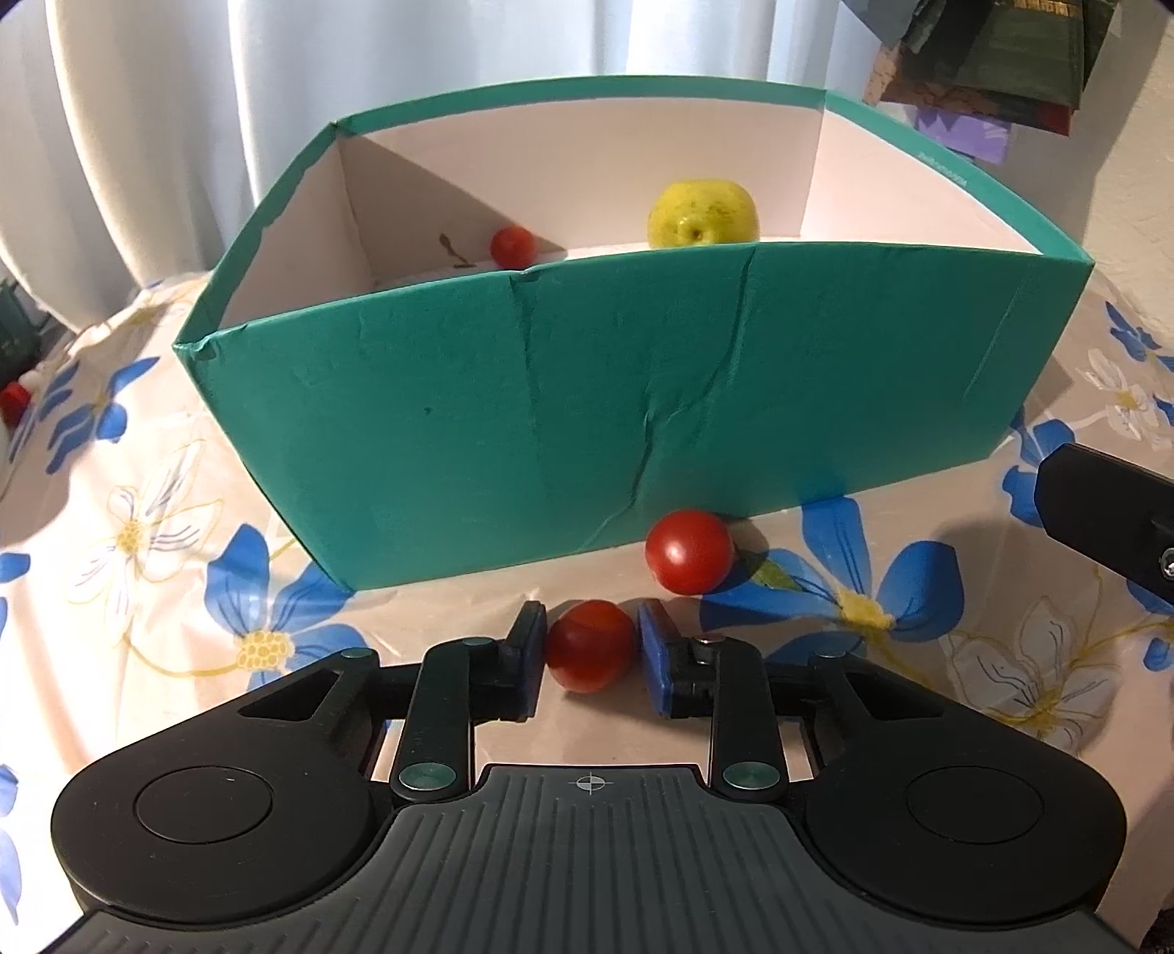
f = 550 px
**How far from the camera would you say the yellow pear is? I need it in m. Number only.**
0.230

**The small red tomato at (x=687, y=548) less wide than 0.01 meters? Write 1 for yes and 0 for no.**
0

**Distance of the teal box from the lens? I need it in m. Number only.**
0.120

